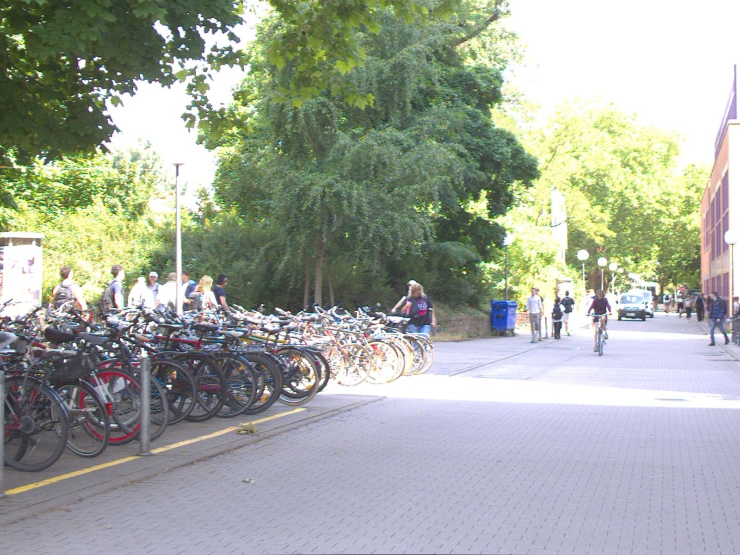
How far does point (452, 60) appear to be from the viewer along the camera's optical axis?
53310mm

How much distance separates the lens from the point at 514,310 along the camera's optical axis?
6006 centimetres

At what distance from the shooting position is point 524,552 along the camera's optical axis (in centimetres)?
897

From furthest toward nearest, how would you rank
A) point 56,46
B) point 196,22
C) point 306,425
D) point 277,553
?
point 306,425 → point 196,22 → point 56,46 → point 277,553

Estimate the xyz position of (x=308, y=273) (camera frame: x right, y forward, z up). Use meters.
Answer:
(-1.80, 46.57, 0.12)

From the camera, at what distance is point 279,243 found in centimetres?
4504

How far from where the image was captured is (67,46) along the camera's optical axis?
976 centimetres

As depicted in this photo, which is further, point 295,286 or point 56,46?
point 295,286

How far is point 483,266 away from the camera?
58.3 metres

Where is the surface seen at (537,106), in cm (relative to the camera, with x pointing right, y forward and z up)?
(817, 7743, 829)

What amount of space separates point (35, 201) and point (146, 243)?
579 centimetres

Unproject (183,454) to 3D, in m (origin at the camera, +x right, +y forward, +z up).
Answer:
(-1.59, 13.57, -1.51)

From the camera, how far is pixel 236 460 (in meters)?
13.4

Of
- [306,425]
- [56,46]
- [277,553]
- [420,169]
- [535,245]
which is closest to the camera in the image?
[277,553]

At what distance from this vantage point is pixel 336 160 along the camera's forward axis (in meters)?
43.5

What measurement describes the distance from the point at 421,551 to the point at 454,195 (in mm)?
42482

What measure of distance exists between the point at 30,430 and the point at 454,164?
34.7 m

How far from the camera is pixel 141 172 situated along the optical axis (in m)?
56.5

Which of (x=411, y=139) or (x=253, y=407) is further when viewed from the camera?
(x=411, y=139)

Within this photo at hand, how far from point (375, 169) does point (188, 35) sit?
1244 inches

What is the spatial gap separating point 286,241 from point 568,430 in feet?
94.1

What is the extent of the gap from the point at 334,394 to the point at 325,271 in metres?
25.8

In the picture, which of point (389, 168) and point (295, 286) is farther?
point (295, 286)
